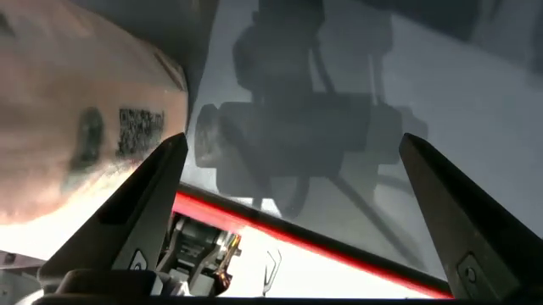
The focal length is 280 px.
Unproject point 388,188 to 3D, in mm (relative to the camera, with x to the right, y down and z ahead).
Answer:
(68, 22, 166)

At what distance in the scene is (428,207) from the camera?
10.4 cm

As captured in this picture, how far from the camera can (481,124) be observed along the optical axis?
161 millimetres

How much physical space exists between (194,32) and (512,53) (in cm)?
17.7

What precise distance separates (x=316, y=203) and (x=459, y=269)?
0.289ft

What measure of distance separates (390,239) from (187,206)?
128 mm

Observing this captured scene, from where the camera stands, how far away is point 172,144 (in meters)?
0.118

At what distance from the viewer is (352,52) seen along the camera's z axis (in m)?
0.157

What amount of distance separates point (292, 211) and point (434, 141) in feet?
0.302

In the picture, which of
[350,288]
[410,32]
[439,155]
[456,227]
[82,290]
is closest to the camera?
[82,290]

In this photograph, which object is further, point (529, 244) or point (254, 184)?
point (254, 184)

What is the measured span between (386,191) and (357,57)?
0.262ft

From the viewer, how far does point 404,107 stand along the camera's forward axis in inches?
6.31

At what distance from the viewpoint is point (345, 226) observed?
16.9 centimetres

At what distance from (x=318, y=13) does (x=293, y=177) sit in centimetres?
9.3

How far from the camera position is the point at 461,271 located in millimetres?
85

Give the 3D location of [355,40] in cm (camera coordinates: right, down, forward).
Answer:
(4.6, -6.2, 15.6)

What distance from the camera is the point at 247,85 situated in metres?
0.161

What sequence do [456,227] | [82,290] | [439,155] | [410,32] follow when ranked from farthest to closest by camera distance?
[410,32], [439,155], [456,227], [82,290]

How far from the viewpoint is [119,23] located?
0.525 ft

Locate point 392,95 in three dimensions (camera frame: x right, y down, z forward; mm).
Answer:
(68, -32, 159)

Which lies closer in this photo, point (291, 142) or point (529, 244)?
point (529, 244)
